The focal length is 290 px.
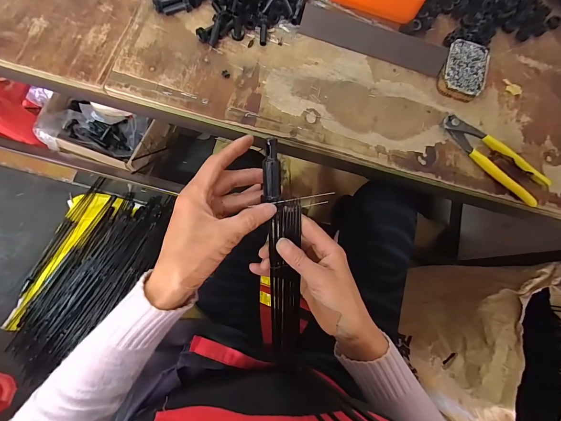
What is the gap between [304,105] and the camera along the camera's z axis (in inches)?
16.10

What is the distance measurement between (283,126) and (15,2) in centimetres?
40.2

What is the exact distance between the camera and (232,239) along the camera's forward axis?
0.863 feet

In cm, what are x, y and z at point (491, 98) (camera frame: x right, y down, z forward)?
(31.3, -16.6, 43.3)

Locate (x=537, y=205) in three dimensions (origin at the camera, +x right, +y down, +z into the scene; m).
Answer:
(0.342, -0.007, 0.389)

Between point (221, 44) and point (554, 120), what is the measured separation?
49.4 centimetres

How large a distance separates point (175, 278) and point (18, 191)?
113.9 cm

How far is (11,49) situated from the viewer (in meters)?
0.38

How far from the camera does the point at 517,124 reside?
1.402 feet

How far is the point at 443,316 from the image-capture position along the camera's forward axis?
0.61m

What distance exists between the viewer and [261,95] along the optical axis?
1.334ft

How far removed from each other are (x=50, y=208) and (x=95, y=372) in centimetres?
100.8

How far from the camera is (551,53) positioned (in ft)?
1.51

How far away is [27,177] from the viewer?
1034 mm

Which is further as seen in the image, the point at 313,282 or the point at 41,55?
the point at 41,55

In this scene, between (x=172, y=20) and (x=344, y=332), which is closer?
(x=344, y=332)

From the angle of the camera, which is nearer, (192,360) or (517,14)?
(192,360)

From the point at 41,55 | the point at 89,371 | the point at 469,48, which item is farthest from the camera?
the point at 469,48

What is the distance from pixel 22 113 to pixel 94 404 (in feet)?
3.00

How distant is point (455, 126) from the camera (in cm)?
40.7

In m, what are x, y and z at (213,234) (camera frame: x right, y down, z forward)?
(-0.060, 0.021, 0.257)

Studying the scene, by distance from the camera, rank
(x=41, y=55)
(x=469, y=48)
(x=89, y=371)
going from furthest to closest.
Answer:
(x=469, y=48) > (x=41, y=55) > (x=89, y=371)

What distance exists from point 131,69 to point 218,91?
0.12 meters
